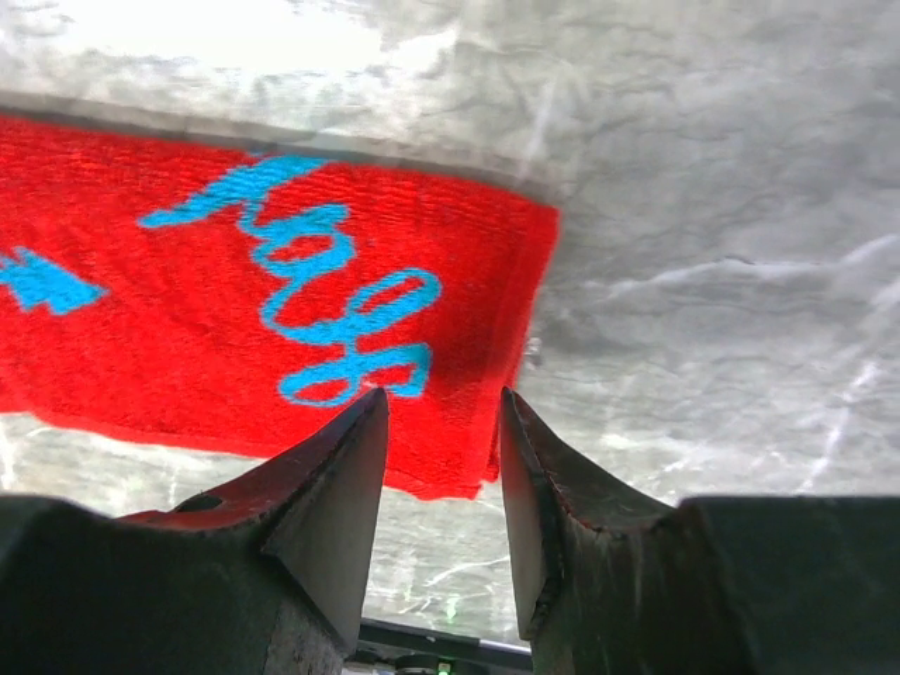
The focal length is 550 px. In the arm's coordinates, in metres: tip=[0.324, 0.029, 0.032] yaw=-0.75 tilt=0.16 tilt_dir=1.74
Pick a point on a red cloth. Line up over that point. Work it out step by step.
Red cloth: at (138, 338)
Where the gripper would land: (450, 362)
Gap right in the image ≈ -0.098 m
Gap up in the image ≈ -0.003 m
Image right, in the arm's axes = (cos(yaw), sin(yaw)) = (cos(-0.75), sin(-0.75)) = (0.732, -0.682)
Image up, in the arm's axes = (-sin(yaw), cos(yaw)) = (0.682, 0.732)
Move = gap right * image right + gap up * image up = -0.098 * (0.732, -0.682) + (-0.003) * (0.682, 0.732) = (-0.074, 0.065) m
Goal = tip + move = (0.324, 0.029) + (-0.074, 0.065) = (0.250, 0.094) m
Distance to move = sqrt((-0.074)^2 + 0.065^2) = 0.098 m
Lined up already (within 0.02 m)? 0.098 >= 0.02, so no
